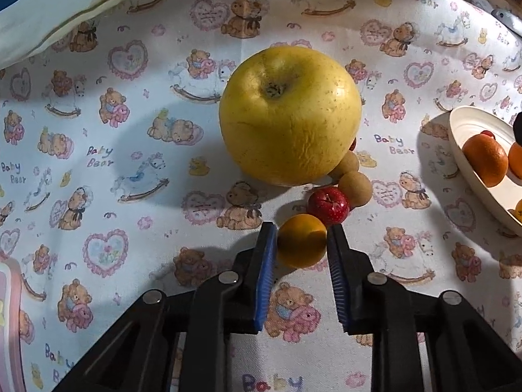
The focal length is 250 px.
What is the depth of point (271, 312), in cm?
11.5
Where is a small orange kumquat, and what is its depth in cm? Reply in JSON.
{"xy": [301, 245], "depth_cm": 11.3}
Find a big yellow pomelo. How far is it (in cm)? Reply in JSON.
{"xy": [290, 114], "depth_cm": 11.9}
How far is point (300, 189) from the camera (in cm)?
17.3
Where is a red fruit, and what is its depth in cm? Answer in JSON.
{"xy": [328, 205], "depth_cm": 14.6}
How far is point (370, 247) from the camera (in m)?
0.150
